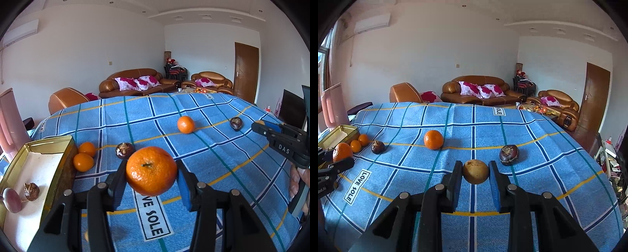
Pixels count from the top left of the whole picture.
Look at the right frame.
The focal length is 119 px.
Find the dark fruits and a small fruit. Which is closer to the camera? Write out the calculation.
Dark fruits: at (509, 154), depth ≈ 22.3 cm
Small fruit: at (476, 171), depth ≈ 10.5 cm
Comparison: 10.5 < 22.3
Closer: small fruit
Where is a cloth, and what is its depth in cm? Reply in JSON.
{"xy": [511, 135], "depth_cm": 29.7}
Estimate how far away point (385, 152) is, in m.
0.233
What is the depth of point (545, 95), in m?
2.969
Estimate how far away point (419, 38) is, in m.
1.695
